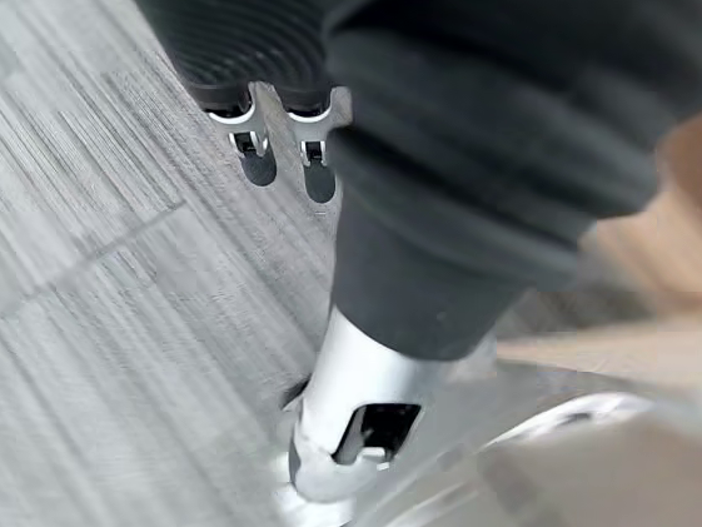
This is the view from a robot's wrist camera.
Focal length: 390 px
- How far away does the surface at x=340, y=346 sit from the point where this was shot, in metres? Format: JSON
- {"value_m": 0.103}
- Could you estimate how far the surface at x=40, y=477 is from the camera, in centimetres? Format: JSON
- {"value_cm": 45.0}
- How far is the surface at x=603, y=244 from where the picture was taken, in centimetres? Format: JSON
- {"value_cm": 60.6}
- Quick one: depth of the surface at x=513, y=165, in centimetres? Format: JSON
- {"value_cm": 5.5}
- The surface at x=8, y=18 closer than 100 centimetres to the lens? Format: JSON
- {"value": true}
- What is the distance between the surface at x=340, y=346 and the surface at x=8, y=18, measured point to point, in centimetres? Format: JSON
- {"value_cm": 84.1}
